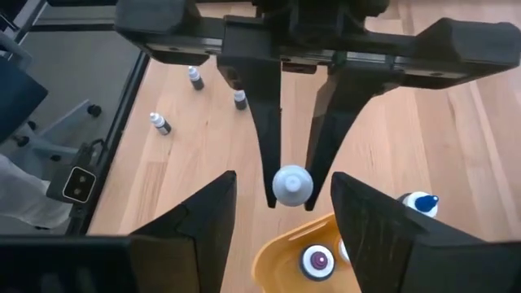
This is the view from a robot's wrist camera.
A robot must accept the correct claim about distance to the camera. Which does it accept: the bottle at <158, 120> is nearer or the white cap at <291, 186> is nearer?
The white cap is nearer.
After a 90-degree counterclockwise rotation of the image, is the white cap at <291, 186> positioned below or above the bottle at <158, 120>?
Above.
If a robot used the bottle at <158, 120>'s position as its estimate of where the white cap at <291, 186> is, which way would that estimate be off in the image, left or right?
Left.
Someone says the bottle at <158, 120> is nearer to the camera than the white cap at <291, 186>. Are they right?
No.
